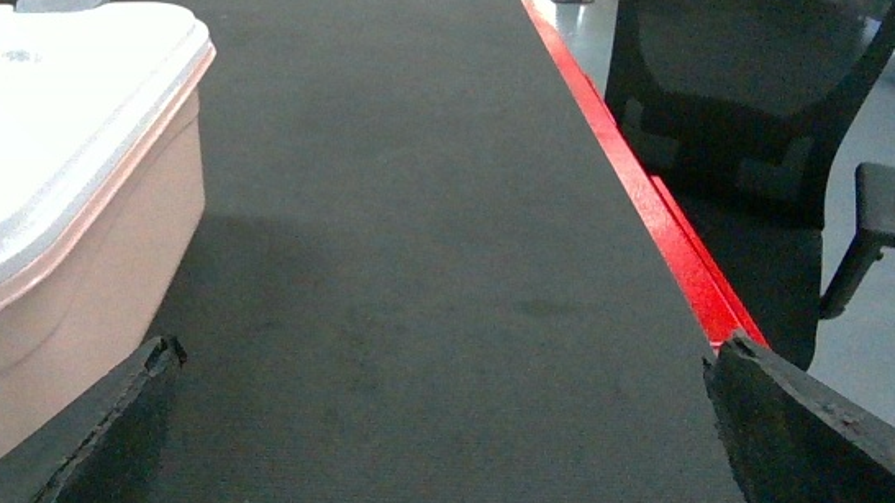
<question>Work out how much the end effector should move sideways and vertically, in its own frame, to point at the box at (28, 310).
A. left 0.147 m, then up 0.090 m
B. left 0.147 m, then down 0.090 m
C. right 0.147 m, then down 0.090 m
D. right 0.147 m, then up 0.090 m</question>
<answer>B</answer>
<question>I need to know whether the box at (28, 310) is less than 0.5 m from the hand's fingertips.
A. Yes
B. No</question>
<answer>A</answer>
